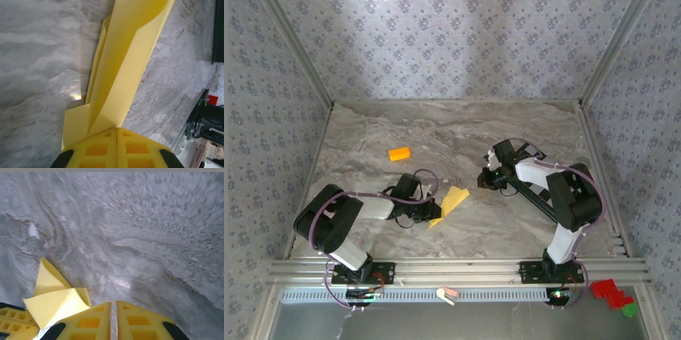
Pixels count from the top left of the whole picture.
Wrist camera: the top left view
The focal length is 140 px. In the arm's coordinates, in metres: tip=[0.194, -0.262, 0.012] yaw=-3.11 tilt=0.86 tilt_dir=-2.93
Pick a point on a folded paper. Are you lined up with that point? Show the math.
Folded paper: at (129, 63)
Going straight down, the gripper lands at: (112, 133)
Error right in the picture ≈ -0.003 m
Error up in the picture ≈ 0.050 m
Picture right, in the arm's axes = (cos(yaw), sin(yaw)) = (cos(-3.11), sin(-3.11)) = (-1.000, -0.032)
Picture up, in the arm's axes = (-sin(yaw), cos(yaw)) = (0.032, -1.000)
Move = error right × picture right + error up × picture up = -0.003 × (-1.000, -0.032) + 0.050 × (0.032, -1.000) = (0.005, -0.050) m
New position = tip + move = (0.194, -0.262) + (0.005, -0.050) = (0.199, -0.312) m
Length of the move = √(0.005² + (-0.050)²) = 0.050 m
Lined up (within 0.02 m)? 0.050 ≥ 0.02, so no
